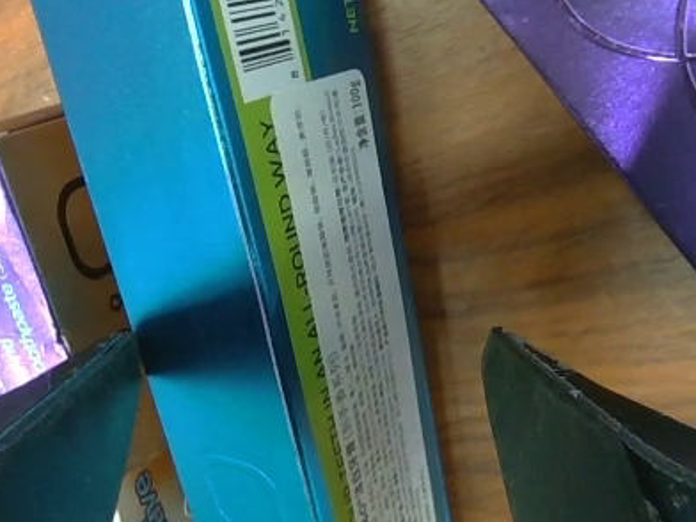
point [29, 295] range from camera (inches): 5.6
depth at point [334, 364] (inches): 5.4
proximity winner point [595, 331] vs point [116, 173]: point [116, 173]
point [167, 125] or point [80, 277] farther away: point [80, 277]
